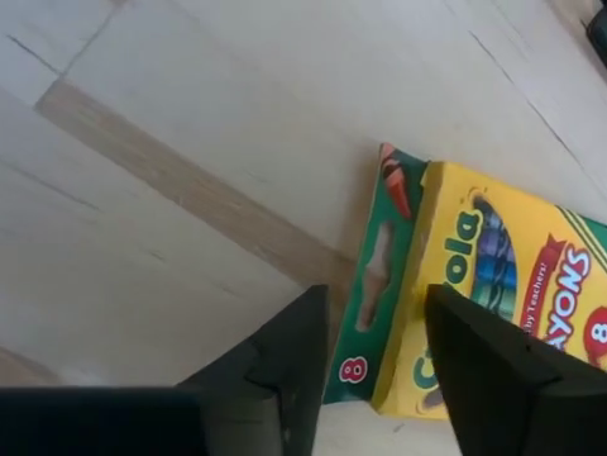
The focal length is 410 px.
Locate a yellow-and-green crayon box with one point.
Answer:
[512, 298]

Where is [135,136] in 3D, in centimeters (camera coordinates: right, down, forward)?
(-3.6, -2.0, 9.3)

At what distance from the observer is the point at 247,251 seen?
0.336 feet

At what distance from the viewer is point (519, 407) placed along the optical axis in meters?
0.06

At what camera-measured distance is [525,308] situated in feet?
0.39

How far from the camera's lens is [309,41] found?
10.4cm

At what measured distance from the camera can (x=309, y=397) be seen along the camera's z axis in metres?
0.08

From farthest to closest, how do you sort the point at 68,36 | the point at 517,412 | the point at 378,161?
1. the point at 378,161
2. the point at 68,36
3. the point at 517,412

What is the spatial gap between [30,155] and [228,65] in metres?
0.04

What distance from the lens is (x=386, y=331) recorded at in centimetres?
11.1

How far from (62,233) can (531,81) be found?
13.9 cm

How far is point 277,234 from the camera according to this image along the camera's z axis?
0.10 meters

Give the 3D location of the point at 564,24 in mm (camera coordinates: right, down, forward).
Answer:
(88, -69, 130)

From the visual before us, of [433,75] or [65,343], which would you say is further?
[433,75]

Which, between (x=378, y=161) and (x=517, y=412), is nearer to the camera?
(x=517, y=412)

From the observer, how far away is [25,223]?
0.290 feet

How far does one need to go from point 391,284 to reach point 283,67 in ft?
0.21

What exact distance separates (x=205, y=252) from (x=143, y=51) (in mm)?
46
